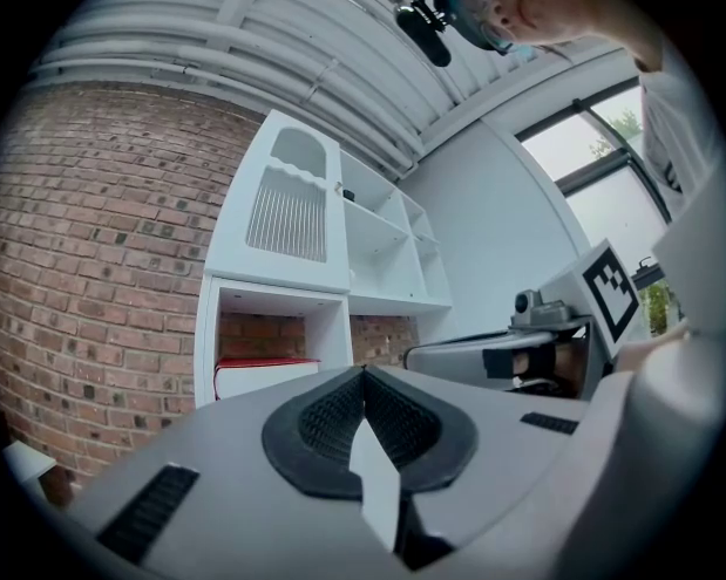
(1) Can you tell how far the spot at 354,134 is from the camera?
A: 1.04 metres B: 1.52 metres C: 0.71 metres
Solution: A: 1.04 metres
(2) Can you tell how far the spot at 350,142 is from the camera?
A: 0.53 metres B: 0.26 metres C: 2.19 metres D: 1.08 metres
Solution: D: 1.08 metres
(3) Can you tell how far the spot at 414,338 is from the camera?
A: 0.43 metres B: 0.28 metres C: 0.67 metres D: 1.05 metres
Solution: D: 1.05 metres
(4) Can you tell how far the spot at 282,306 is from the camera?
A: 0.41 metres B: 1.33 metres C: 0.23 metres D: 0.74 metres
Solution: A: 0.41 metres
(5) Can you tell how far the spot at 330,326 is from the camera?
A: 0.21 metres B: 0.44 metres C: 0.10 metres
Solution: B: 0.44 metres
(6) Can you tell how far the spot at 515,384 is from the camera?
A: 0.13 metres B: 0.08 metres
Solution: B: 0.08 metres
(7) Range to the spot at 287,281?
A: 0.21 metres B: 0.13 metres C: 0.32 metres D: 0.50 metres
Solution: C: 0.32 metres
